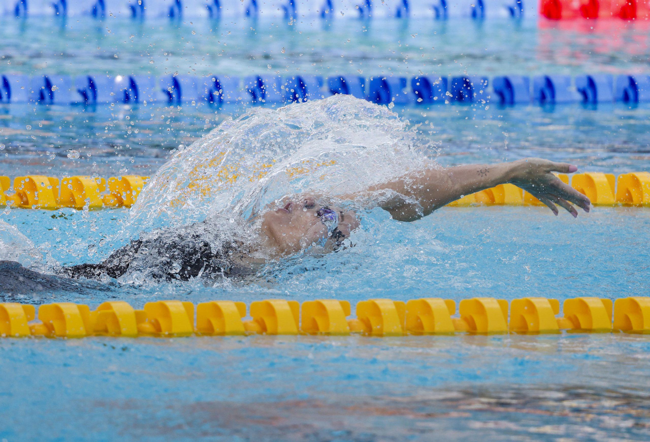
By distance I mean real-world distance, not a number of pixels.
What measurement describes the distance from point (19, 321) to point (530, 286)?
2.31m

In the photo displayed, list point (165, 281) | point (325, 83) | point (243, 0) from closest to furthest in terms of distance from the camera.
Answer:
point (165, 281)
point (325, 83)
point (243, 0)

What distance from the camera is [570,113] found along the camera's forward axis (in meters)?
16.3

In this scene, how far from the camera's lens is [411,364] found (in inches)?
170

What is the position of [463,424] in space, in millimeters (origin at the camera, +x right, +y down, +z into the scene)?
(326, 480, 3543)

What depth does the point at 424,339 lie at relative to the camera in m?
4.83

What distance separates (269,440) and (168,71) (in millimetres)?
16230

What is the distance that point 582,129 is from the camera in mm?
14508

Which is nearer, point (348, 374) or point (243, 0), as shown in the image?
point (348, 374)

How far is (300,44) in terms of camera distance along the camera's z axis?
25.5 metres

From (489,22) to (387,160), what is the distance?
1033 inches

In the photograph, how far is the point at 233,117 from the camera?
1468 centimetres

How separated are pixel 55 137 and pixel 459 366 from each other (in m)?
9.42

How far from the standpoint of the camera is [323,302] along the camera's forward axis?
4.90 meters

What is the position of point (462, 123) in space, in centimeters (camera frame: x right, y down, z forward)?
(138, -98, 1512)

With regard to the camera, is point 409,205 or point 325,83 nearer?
point 409,205

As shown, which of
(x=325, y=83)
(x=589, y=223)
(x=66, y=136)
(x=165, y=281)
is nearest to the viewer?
(x=165, y=281)

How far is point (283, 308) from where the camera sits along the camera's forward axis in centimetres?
488

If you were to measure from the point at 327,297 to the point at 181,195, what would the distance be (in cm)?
211

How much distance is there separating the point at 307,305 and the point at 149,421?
4.83ft

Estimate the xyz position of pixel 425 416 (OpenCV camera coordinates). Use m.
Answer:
(0.24, 0.47, 3.63)

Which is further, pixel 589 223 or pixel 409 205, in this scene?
pixel 589 223

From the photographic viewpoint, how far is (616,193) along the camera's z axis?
32.3ft
